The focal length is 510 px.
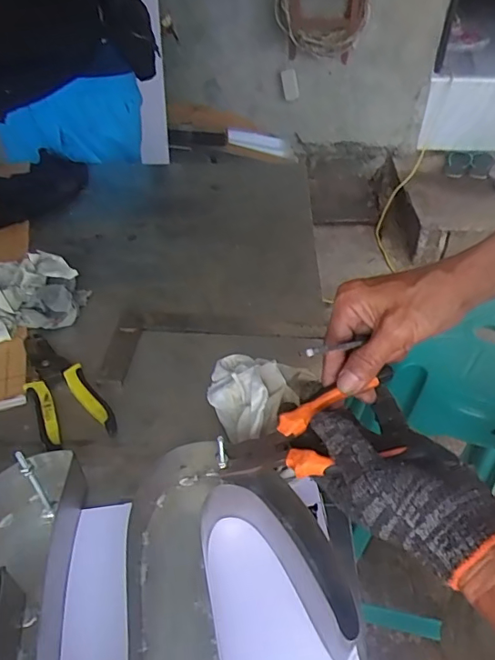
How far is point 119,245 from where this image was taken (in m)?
0.715

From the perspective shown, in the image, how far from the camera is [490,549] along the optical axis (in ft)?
0.975

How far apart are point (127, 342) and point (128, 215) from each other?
11.90 inches

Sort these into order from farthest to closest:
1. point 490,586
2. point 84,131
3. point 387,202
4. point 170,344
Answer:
1. point 387,202
2. point 84,131
3. point 170,344
4. point 490,586

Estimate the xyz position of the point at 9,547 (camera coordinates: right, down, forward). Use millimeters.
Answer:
(-185, 170, 396)

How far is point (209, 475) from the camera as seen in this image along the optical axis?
43.8cm

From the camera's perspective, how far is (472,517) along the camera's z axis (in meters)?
0.313

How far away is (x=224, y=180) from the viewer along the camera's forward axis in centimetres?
86.2

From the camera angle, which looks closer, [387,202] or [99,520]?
[99,520]

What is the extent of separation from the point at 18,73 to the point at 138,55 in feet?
0.766

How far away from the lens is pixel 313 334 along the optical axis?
1.877 feet

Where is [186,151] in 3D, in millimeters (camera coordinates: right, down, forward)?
(-238, -693, 1968)

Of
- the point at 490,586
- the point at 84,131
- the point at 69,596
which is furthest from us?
the point at 84,131

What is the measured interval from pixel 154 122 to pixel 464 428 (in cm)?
93.4

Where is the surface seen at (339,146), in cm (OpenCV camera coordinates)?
(41.2, -81.8, 226.6)

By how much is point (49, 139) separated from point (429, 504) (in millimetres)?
829

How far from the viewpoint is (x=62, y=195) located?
823 millimetres

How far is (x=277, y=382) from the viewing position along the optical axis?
0.477 m

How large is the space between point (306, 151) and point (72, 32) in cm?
151.3

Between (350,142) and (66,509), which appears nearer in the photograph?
(66,509)

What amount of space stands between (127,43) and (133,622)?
35.83 inches

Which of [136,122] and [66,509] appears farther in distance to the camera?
[136,122]

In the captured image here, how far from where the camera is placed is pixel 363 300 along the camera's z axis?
1.266 feet
